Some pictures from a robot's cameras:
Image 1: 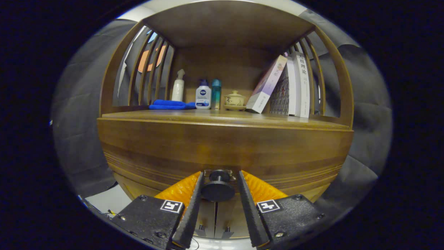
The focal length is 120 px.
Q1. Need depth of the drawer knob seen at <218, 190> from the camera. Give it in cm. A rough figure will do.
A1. 11 centimeters

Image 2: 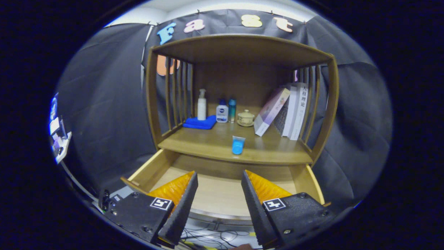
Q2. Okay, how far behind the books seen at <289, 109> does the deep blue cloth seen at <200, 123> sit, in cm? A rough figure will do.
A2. 14 centimeters

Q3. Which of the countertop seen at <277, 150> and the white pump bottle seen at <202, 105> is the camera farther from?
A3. the white pump bottle

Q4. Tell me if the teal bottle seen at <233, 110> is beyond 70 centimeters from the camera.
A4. no

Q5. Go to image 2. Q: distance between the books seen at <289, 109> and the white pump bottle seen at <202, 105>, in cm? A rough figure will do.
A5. 41 centimeters

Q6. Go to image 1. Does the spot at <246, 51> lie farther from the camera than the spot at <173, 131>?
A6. yes

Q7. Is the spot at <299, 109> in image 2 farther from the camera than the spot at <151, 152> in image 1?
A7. yes

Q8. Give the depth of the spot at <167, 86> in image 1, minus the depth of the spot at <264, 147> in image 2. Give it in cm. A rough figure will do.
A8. 18 centimeters

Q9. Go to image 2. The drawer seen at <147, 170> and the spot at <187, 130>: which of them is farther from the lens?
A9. the spot at <187, 130>

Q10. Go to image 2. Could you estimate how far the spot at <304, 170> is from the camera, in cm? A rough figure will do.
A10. 27 centimeters

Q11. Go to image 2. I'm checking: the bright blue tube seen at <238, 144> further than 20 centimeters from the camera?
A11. yes

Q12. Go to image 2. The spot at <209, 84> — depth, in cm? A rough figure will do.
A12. 59 centimeters

